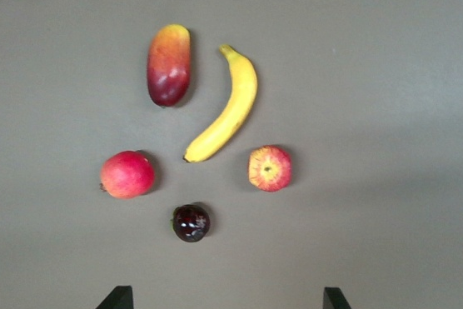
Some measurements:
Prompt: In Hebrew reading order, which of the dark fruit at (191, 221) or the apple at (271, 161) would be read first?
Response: the apple

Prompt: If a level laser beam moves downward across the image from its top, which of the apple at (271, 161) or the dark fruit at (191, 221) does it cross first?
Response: the apple

